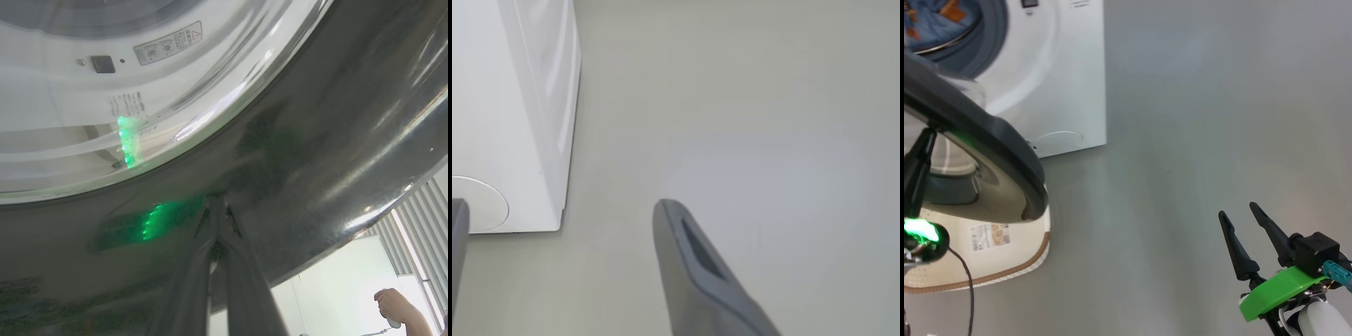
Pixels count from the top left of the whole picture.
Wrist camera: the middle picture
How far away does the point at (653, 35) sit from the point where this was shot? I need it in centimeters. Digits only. 90.5
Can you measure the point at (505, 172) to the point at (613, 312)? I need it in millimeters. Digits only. 182
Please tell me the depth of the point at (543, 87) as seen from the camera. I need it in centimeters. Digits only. 47.5
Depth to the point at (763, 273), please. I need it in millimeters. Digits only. 529
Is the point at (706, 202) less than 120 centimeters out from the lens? Yes.
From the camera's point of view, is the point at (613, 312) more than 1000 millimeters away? No.
